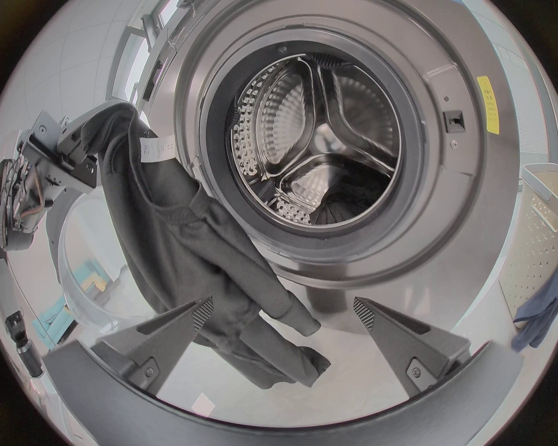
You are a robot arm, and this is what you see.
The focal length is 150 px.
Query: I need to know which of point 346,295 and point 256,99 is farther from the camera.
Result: point 256,99
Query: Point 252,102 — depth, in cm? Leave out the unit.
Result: 38.5
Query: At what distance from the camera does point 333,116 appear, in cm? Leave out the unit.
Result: 33.2
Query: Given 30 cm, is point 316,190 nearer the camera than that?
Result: no
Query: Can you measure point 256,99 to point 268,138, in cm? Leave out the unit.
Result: 13.6
